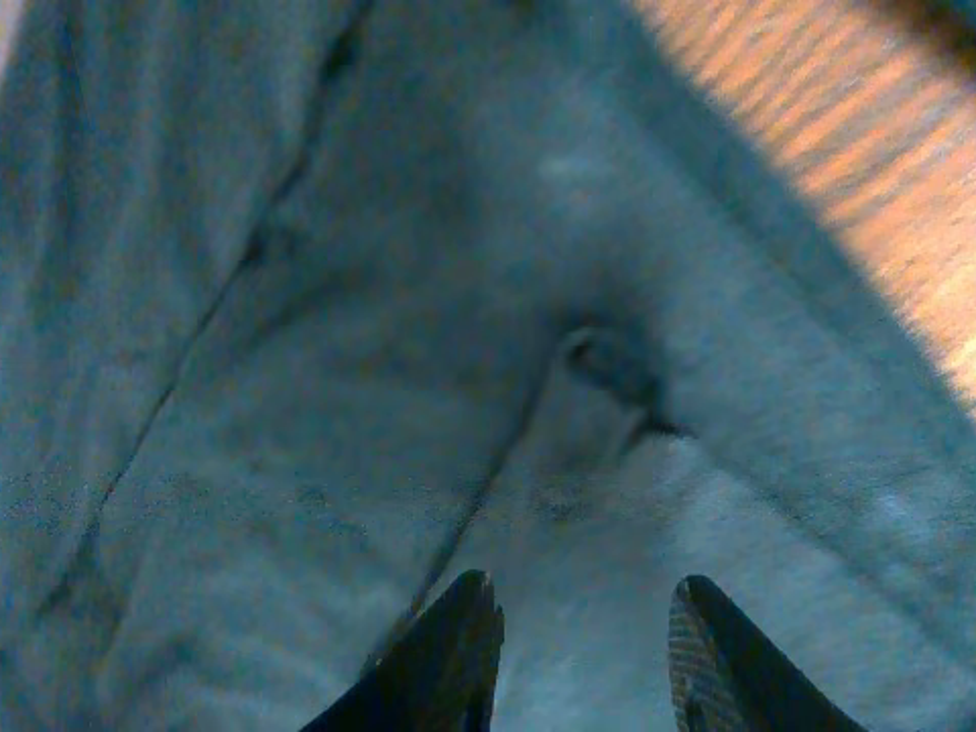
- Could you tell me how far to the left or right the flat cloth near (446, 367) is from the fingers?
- Close to 3.0 centimetres left.
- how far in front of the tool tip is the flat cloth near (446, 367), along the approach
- The flat cloth near (446, 367): 5.8 centimetres.
